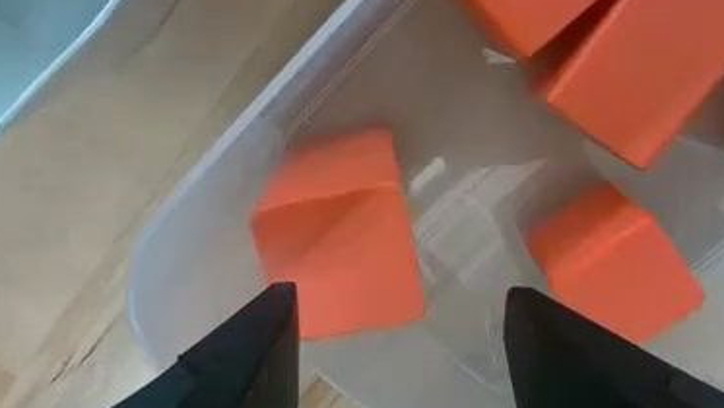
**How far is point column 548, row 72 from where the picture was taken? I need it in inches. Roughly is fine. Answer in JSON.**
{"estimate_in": 6}

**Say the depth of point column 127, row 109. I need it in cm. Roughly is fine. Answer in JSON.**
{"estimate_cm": 18}

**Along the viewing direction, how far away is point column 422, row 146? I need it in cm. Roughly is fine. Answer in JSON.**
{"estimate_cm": 18}

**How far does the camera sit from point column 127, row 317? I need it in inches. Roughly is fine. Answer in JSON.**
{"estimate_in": 8}

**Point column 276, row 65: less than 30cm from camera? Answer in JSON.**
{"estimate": true}

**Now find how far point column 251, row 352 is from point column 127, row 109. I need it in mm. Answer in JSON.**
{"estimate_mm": 123}

